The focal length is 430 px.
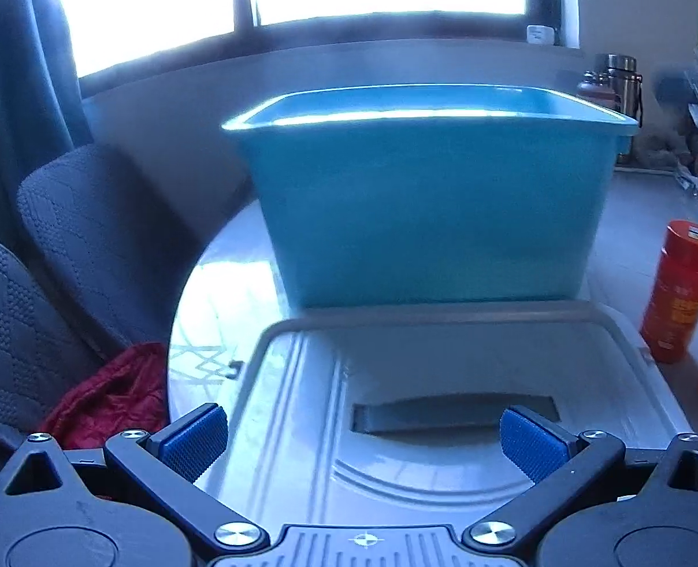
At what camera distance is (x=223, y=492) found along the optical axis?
0.220 metres

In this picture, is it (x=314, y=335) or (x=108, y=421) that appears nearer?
(x=314, y=335)

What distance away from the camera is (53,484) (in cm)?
7.4

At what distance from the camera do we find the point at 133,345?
0.706m

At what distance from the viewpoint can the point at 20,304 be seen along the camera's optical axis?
564mm

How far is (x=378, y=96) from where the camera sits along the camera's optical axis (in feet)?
1.480

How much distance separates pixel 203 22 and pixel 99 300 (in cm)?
70.7

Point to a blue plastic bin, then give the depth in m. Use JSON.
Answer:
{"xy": [430, 206], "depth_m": 0.306}

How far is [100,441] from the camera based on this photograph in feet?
1.787

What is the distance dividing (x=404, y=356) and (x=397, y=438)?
7.5 centimetres

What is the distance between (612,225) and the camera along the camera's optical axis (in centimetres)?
50.5

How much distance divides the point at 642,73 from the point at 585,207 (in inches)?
29.21

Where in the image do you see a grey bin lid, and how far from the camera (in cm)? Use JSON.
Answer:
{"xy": [430, 367], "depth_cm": 29.6}

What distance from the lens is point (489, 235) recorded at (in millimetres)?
317

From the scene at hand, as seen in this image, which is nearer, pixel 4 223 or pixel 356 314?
pixel 356 314

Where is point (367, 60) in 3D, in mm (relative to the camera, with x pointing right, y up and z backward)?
(34, 453, -799)

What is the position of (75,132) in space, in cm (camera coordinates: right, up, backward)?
(-64.5, 36.4, -83.6)

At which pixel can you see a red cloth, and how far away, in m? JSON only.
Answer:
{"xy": [106, 401], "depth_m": 0.614}

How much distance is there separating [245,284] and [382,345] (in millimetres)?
197
